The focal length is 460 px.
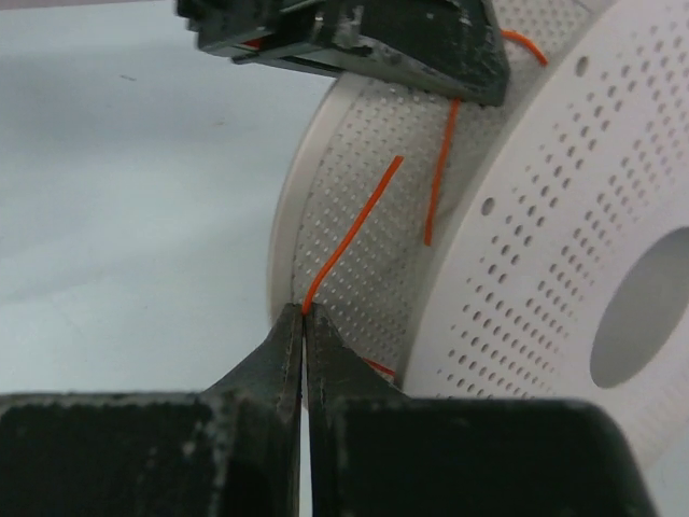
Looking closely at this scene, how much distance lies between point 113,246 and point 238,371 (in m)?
0.28

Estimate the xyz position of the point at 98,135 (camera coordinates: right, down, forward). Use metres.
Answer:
(-0.204, -0.102, 0.366)

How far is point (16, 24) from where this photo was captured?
0.39m

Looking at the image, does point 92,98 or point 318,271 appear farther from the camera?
point 92,98

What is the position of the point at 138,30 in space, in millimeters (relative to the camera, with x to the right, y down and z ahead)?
(-202, -223, 435)

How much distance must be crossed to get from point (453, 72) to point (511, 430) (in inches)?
4.91

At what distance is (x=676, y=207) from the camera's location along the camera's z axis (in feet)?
0.43

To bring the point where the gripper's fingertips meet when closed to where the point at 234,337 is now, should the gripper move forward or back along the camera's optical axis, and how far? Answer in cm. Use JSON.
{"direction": "forward", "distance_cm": 17.6}

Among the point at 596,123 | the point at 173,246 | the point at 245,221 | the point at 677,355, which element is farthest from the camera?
the point at 245,221

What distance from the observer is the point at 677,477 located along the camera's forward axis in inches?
15.42

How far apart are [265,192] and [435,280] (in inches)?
12.45

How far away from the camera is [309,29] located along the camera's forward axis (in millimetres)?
101

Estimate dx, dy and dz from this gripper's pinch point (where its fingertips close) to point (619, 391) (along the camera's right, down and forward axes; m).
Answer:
(0.106, 0.028, 0.016)

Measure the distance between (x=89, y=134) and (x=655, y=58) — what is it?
0.38m

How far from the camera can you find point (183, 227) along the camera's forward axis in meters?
0.35

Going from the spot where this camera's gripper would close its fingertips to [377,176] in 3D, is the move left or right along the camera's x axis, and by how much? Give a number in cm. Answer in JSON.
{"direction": "right", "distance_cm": 2.3}

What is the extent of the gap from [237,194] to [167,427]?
36.5 cm

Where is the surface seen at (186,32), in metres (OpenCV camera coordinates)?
(-0.159, -0.227, 0.452)

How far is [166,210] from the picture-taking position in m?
0.35

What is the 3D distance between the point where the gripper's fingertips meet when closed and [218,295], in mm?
204

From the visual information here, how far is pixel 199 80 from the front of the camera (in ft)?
1.41

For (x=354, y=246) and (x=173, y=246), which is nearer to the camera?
(x=354, y=246)

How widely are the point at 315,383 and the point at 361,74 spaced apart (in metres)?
0.09

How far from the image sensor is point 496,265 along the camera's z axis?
4.07 inches

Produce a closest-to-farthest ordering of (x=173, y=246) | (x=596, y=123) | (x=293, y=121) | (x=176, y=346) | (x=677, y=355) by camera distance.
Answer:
(x=596, y=123) < (x=677, y=355) < (x=176, y=346) < (x=173, y=246) < (x=293, y=121)

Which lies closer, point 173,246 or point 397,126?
point 397,126

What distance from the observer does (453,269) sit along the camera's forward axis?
0.10m
